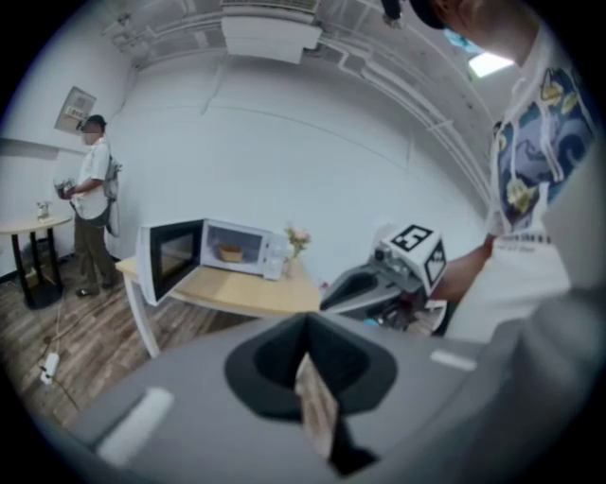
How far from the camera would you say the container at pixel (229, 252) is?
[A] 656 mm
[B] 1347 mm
A
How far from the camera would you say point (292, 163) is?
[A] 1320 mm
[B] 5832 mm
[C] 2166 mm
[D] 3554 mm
A
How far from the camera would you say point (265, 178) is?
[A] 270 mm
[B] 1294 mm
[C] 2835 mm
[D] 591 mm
B
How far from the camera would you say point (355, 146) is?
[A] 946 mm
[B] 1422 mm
B
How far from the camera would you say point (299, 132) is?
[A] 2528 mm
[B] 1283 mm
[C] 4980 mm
B
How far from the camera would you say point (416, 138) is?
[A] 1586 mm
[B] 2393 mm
A
